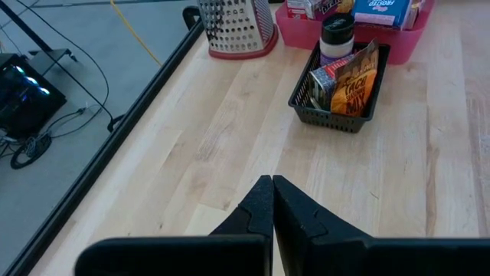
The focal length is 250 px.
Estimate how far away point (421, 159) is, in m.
0.32
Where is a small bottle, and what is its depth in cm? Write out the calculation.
Position in the image: (338, 25)
Edges: (320, 39), (353, 40)
Apparent size = √((353 − 320)² + (40 − 39)²) = 33 px
Real size ≈ 4.5 cm
Distance from the camera = focal length × real size / apparent size = 250 × 4.5 / 33 = 34.1 cm
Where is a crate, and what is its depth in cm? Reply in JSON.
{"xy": [347, 123], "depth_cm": 33.8}
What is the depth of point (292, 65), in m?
0.48
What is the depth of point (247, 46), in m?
0.51
